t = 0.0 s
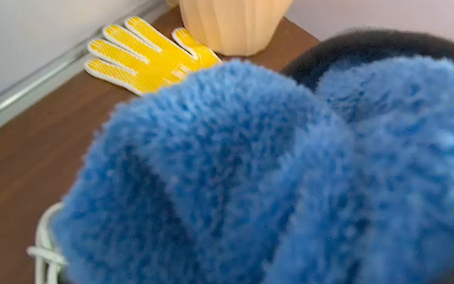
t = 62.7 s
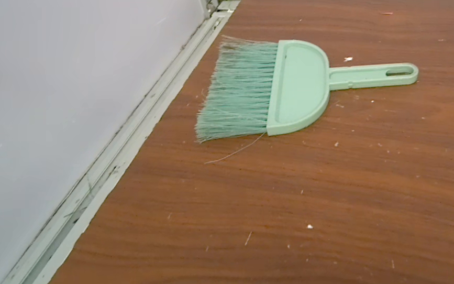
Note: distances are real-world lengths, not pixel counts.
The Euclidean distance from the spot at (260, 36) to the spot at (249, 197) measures 19.8 cm.
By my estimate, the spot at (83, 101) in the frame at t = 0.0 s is 50.3 cm from the camera.
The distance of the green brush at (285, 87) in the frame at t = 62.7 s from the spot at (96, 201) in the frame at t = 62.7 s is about 17.6 cm.
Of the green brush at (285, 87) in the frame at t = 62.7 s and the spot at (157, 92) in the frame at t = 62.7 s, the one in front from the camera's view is the green brush at (285, 87) in the frame at t = 62.7 s.
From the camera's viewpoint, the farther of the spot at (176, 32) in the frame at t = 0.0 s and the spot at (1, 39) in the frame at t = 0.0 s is the spot at (176, 32) in the frame at t = 0.0 s.
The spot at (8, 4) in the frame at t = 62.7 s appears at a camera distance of 29.4 cm.
